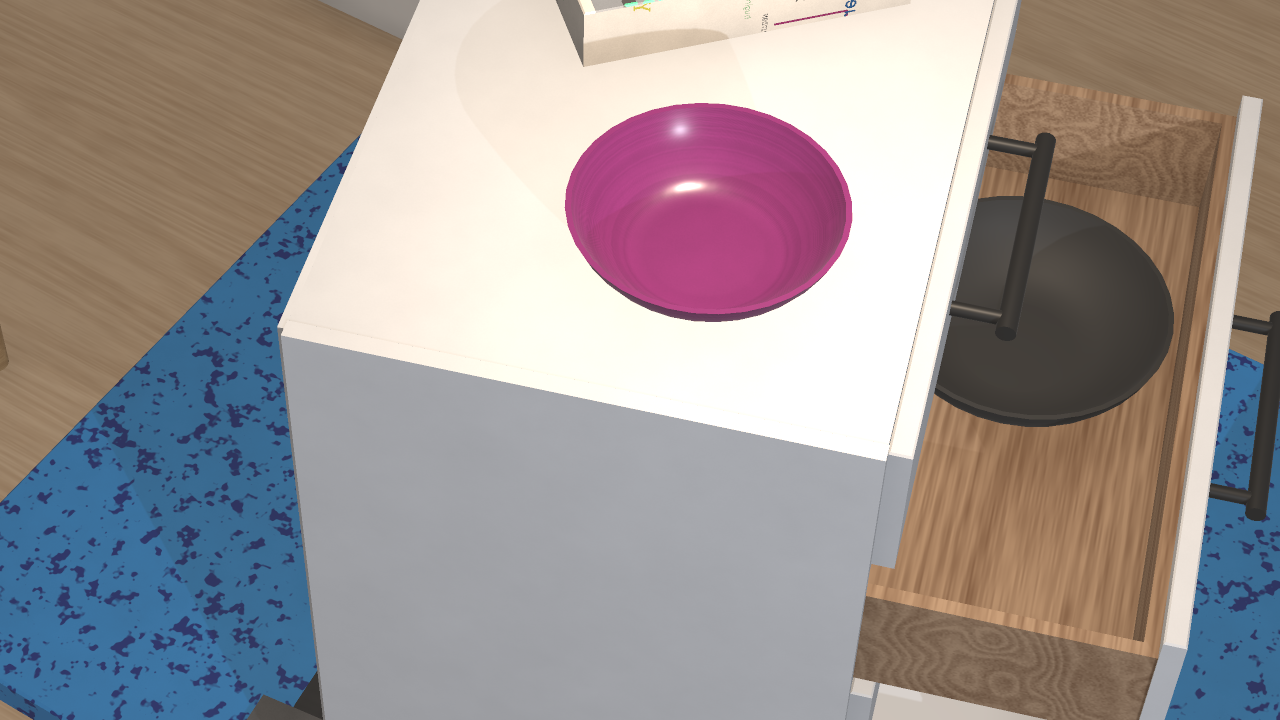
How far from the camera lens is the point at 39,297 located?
302.4 cm

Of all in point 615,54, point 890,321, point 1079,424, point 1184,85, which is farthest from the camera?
point 1184,85

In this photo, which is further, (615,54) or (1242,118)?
(1242,118)

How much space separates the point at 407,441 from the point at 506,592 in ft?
0.399

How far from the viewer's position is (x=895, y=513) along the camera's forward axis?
4.275ft

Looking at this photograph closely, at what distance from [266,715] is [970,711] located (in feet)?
1.506

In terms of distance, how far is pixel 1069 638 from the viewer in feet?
4.428

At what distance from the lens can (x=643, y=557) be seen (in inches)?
53.35

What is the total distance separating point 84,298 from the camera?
119.08 inches

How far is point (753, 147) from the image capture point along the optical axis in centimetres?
134.7

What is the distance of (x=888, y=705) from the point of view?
164.9 cm

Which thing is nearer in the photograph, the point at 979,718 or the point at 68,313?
the point at 979,718

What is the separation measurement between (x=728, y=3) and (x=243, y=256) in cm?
71.2

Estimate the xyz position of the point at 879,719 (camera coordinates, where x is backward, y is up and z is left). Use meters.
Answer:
(-1.642, -0.218, -0.145)

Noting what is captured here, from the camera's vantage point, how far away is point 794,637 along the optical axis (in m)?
1.376

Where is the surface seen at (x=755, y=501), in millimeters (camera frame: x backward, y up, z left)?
(-1298, -68, -55)

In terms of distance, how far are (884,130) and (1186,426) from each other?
9.06 inches
